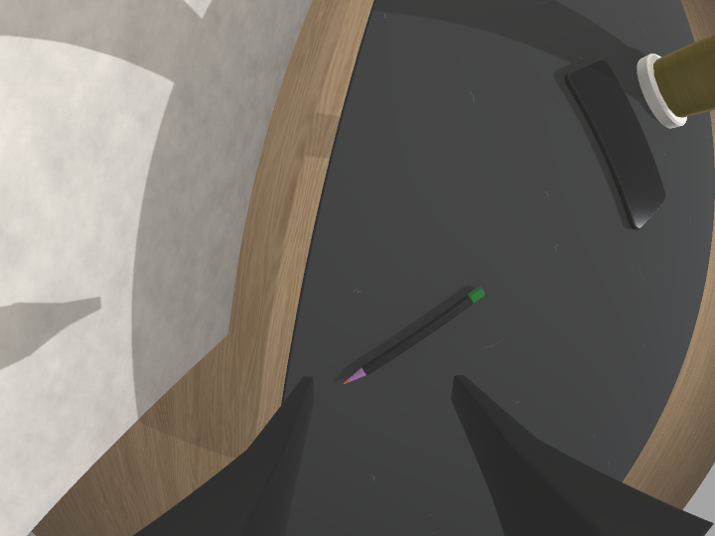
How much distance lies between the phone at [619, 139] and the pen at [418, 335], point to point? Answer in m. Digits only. 0.255
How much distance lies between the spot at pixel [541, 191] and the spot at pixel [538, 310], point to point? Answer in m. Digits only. 0.094
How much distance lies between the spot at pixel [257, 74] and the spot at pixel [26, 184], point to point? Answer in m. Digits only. 0.563
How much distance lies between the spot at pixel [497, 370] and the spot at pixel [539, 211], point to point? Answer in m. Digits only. 0.130
